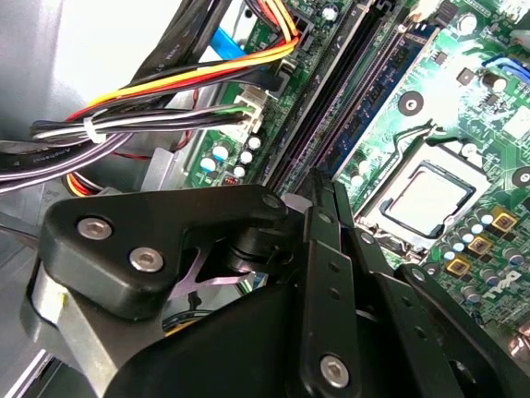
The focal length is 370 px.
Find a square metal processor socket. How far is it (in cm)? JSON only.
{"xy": [434, 187], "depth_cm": 19.3}
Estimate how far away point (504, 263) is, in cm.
22.4
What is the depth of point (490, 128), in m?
0.179
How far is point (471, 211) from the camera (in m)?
0.201
